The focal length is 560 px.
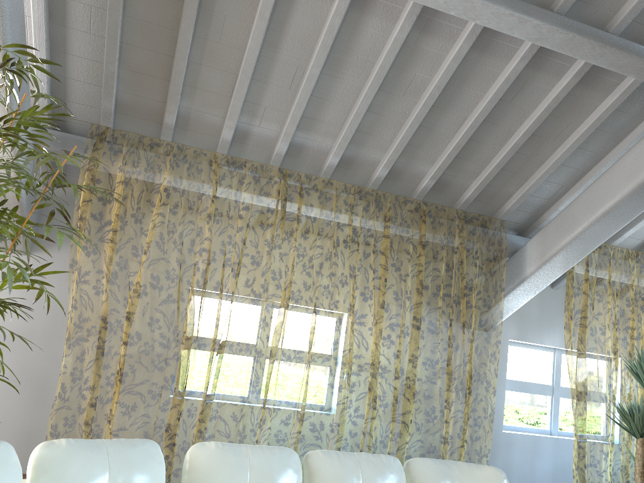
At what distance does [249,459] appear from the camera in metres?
2.18

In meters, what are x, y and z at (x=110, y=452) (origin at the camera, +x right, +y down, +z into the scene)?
(-0.76, 0.75, 1.99)

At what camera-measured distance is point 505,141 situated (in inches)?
172

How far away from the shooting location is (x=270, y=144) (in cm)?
435

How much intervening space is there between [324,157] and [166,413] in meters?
6.52

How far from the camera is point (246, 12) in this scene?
3.45 metres

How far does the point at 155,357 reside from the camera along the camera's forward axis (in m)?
9.49

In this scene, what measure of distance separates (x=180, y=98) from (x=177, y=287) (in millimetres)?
6403

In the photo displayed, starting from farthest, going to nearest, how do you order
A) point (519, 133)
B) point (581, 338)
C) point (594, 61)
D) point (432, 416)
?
point (581, 338), point (432, 416), point (519, 133), point (594, 61)

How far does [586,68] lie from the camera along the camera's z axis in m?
3.76

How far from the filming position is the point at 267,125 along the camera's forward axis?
4.19m

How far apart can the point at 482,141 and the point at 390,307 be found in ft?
19.8

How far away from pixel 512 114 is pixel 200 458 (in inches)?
129

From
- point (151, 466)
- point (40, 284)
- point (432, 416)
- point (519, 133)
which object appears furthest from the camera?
point (432, 416)

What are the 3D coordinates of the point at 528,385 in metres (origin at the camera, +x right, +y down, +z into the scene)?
(2.21, 1.54, 5.97)

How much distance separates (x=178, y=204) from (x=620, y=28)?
8.28 m

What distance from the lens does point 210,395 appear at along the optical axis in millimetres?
13462

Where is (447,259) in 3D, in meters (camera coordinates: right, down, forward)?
(2.37, 0.34, 10.54)

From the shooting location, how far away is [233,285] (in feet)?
32.2

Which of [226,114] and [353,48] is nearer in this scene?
[353,48]

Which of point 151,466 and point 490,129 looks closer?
point 151,466

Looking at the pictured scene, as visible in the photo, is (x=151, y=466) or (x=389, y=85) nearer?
(x=151, y=466)

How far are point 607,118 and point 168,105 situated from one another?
3.25 metres
